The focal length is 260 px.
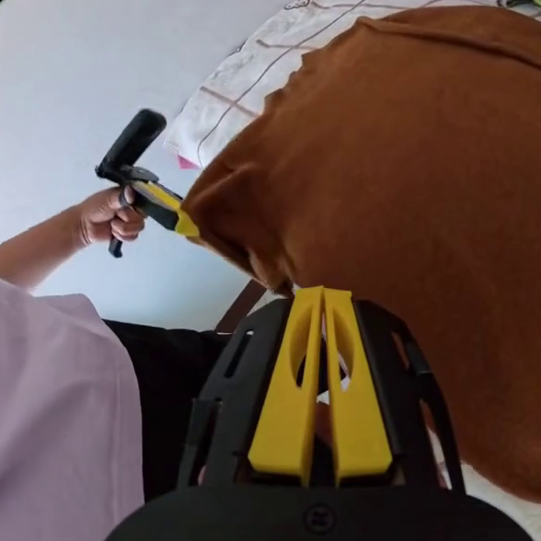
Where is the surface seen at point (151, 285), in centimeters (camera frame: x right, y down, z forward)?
(-59.6, 5.5, 124.6)

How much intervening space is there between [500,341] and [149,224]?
114.9 centimetres

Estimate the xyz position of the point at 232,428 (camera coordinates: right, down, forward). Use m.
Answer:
(-0.012, 0.042, 0.062)

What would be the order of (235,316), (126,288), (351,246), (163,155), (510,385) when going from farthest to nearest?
(235,316) → (126,288) → (163,155) → (351,246) → (510,385)

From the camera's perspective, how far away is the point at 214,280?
4.625ft

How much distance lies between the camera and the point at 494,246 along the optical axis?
0.177 meters

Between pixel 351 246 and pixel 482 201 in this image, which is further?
pixel 351 246

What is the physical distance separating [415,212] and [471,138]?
118 mm

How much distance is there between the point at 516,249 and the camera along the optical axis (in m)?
0.161

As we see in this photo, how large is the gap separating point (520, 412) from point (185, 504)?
0.822 feet

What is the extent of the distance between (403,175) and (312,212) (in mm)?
123

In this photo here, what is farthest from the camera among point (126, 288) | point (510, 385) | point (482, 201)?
point (126, 288)

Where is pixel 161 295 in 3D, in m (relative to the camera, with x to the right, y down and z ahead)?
(-0.576, 0.113, 1.320)

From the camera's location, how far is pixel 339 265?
0.286 m

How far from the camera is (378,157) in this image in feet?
0.931

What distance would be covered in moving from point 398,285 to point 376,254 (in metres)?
0.042

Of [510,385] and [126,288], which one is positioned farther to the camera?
[126,288]

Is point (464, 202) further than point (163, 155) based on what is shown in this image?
No

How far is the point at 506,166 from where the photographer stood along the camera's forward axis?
183 mm

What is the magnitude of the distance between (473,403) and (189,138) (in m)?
0.892

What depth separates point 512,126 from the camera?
0.184 m

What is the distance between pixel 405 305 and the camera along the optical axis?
0.223m

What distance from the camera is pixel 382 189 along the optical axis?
27.0 centimetres
